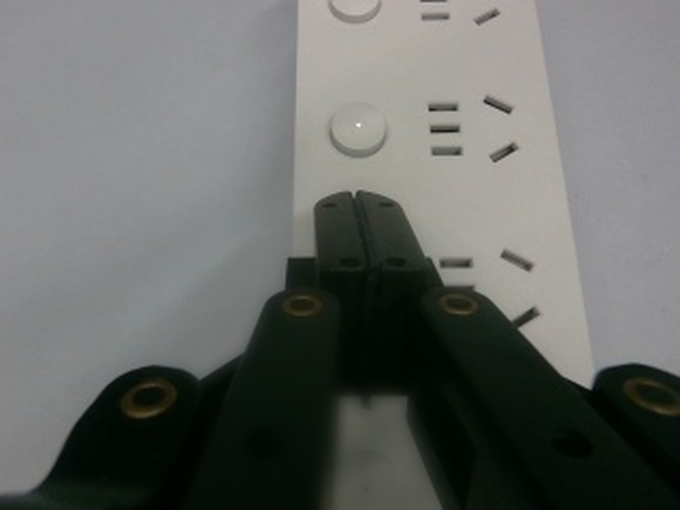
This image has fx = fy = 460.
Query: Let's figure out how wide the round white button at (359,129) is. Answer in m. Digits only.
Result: 0.014
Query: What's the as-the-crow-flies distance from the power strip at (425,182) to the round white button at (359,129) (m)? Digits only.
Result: 0.022
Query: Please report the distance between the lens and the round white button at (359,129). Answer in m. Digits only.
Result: 0.121
